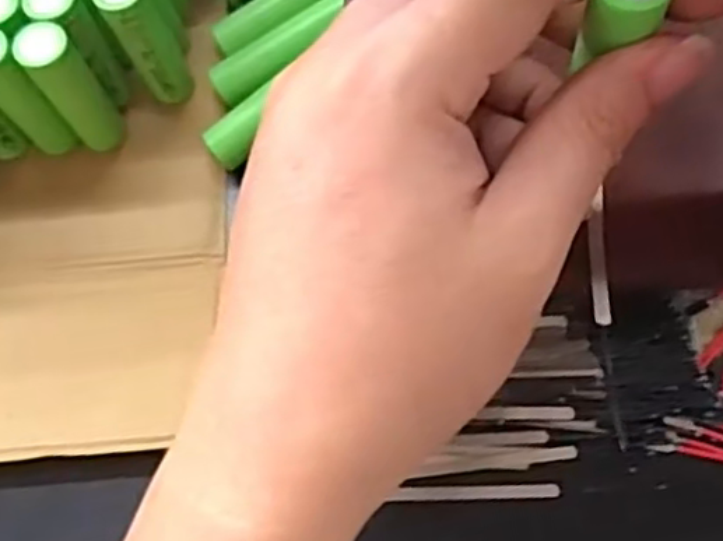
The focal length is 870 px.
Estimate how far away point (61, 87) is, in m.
0.312
